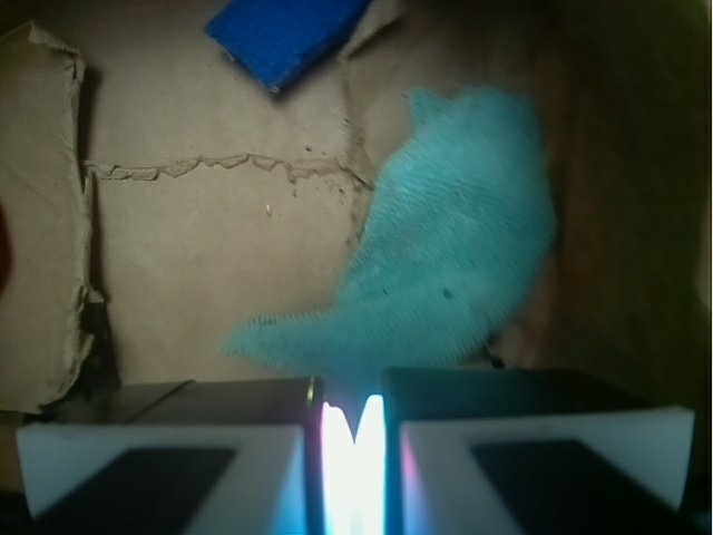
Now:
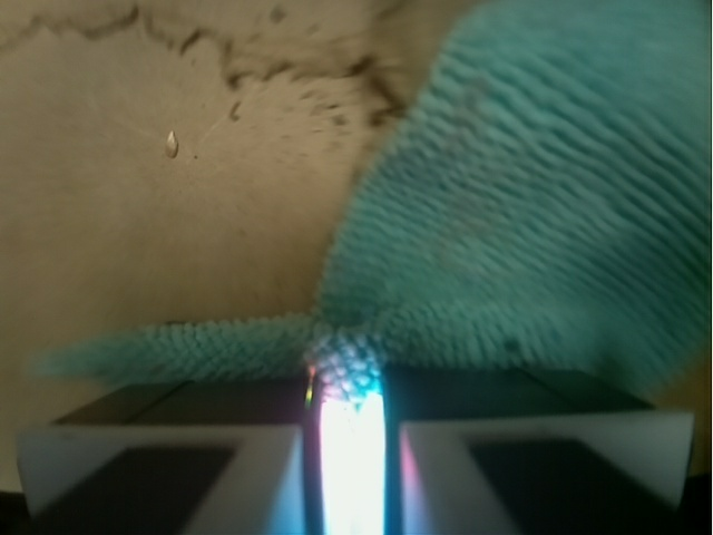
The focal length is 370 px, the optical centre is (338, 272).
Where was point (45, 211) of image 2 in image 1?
[216, 245]
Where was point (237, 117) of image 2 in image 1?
[297, 195]
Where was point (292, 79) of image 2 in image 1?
[318, 176]
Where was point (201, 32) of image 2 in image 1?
[277, 162]
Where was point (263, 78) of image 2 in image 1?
[306, 177]
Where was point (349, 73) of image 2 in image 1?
[341, 171]
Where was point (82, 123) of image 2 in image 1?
[229, 205]
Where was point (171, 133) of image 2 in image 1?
[267, 205]
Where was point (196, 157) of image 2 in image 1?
[280, 215]
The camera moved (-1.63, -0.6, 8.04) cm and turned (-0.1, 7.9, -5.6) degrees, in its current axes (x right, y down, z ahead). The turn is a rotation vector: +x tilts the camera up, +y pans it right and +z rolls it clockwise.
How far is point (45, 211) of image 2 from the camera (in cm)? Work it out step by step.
Same point in image 1: (216, 245)
Lens distortion: too large to triangulate
Estimated depth ≈ 6.3 cm
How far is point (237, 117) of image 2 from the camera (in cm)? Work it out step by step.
Same point in image 1: (297, 195)
Lens distortion: small
Without the rotation = (297, 195) rotated by (0.1, -7.9, 5.6) degrees = (252, 186)
Shift in y = 186 - 117 = 69 px
Pixels from centre = 186 - 272 = -86 px
Depth = (focal length · move down - pixels from centre · move ahead) / shift = (370 · (-0.6) - (-86) · 8.04) / 69 = (-222 - (-691.44)) / 69 = 469.44 / 69 = 6.8 cm
